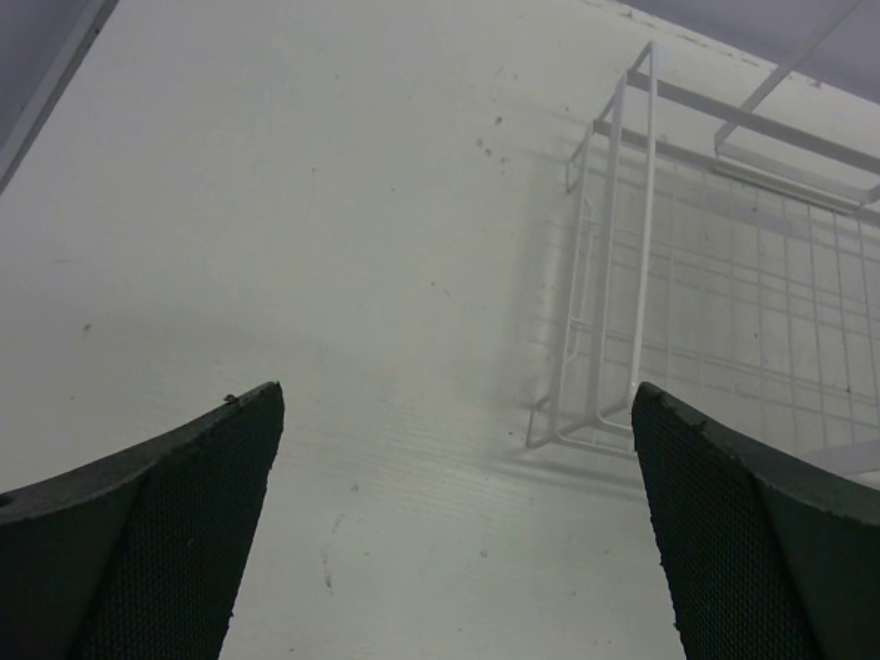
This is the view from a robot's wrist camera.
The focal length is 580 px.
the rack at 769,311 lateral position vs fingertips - 0.261 m to the right
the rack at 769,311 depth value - 0.502 m
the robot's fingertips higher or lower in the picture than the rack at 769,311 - lower
